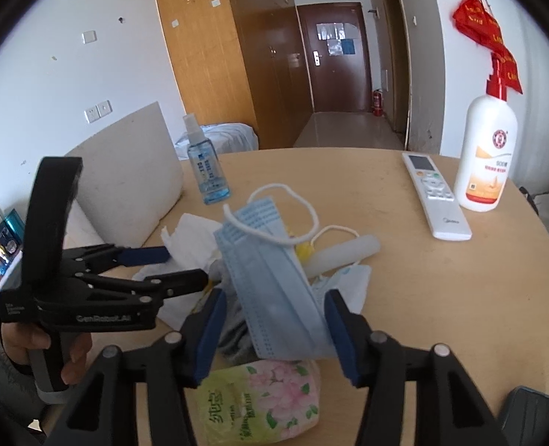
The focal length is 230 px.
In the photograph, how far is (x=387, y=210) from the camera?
235 millimetres

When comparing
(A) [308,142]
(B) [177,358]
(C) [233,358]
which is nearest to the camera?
(B) [177,358]

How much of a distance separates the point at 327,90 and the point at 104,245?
395.3 cm

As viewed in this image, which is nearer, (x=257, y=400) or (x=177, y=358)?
(x=177, y=358)

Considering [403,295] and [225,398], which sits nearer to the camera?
[225,398]

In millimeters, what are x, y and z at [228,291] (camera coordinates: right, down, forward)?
(-31, 45, 145)

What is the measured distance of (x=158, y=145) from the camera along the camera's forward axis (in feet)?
0.925

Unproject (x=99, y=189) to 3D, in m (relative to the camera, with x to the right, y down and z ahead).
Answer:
(-0.196, -0.041, 0.198)

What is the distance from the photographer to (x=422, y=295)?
14.9 centimetres

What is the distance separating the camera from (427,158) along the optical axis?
11.13 inches

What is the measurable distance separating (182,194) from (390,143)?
2478mm

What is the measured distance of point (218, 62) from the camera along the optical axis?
1261mm

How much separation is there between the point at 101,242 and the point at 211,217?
0.149 m

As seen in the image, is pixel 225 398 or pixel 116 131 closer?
pixel 225 398

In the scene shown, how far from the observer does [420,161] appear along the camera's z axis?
27.8 centimetres

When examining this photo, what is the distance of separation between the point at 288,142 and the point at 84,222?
7.384 ft

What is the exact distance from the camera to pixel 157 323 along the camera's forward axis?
0.568 feet

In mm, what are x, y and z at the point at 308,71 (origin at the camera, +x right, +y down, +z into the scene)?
(555, -2518, 3116)

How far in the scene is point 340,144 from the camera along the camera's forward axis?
7.479 feet

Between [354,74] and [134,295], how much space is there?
398.8cm

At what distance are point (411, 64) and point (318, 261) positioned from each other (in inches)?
84.55

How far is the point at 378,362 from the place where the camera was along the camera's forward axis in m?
0.058

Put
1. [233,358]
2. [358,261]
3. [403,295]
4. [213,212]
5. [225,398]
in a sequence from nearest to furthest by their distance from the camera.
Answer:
[225,398] < [233,358] < [403,295] < [358,261] < [213,212]
